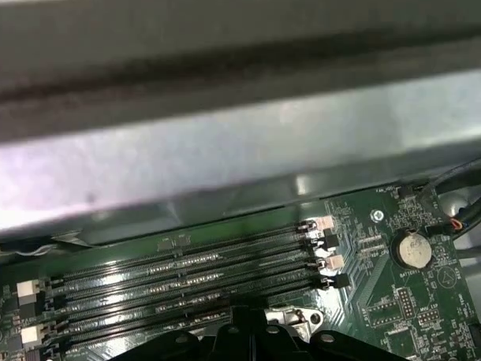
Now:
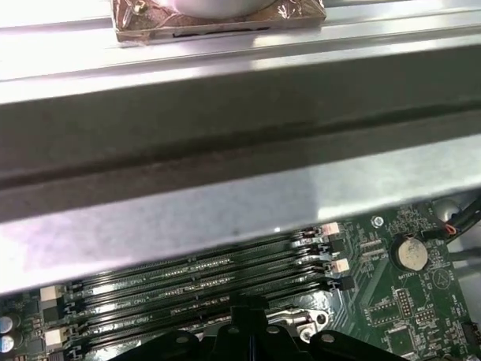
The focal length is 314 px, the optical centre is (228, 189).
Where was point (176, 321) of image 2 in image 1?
[161, 320]
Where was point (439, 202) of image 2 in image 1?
[445, 196]
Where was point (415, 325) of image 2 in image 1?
[418, 327]
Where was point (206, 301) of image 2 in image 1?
[192, 298]
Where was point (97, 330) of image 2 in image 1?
[78, 328]
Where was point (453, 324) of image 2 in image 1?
[459, 326]
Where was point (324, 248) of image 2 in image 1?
[318, 244]
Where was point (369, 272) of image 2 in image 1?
[368, 269]
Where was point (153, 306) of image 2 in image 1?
[137, 303]
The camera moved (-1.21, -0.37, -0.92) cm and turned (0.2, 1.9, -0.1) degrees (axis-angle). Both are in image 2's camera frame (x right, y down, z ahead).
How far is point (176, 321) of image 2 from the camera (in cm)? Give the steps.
Same point in image 1: (161, 320)
Lens distortion: small
With the camera's turn undone = (161, 320) rotated by (-0.2, -1.9, 0.1) degrees = (150, 322)
Shift in x = 150 − 176 = -26 px
Pixels from centre = 150 − 228 = -78 px
Depth = (focal length × move right − pixels from centre × move ahead) ÷ shift = (314 × (-1.21) − (-78) × (-0.92)) ÷ (-26) = (-379.94 − 71.76) ÷ (-26) = -451.7 ÷ (-26) = 17.4 cm
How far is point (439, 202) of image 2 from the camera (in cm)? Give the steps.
Same point in image 1: (445, 196)
Lens distortion: small
With the camera's turn undone = (445, 196) rotated by (-0.2, -1.9, 0.1) degrees = (430, 197)
Shift in x = 430 − 439 = -9 px, too small to triangulate
Depth by eye ≈ 22.5 cm
